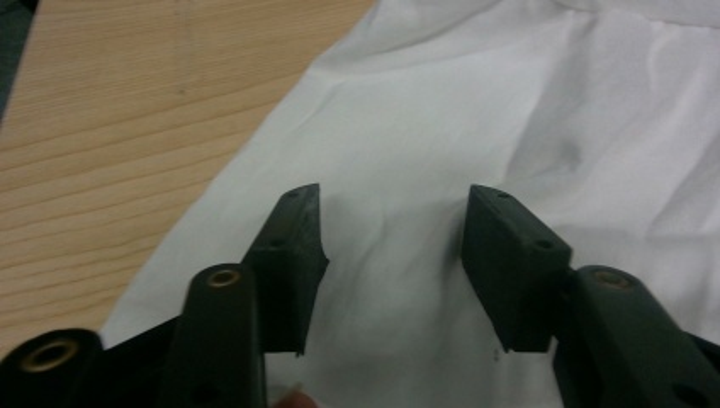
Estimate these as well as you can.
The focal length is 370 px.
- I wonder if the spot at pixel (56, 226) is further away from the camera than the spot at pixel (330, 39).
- no
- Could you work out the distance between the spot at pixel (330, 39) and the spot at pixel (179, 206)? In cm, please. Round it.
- Around 9 cm, point to point.
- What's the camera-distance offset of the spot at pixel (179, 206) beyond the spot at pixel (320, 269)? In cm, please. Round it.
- 3 cm more distance.
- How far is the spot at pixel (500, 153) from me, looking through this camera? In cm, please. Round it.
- Roughly 13 cm from the viewpoint.
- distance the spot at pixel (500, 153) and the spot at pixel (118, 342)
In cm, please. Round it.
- That's roughly 13 cm.
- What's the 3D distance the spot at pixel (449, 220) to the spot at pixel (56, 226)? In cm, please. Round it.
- ~14 cm
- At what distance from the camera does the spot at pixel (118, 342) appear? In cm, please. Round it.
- Its depth is about 10 cm.
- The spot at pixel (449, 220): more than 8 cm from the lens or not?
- yes
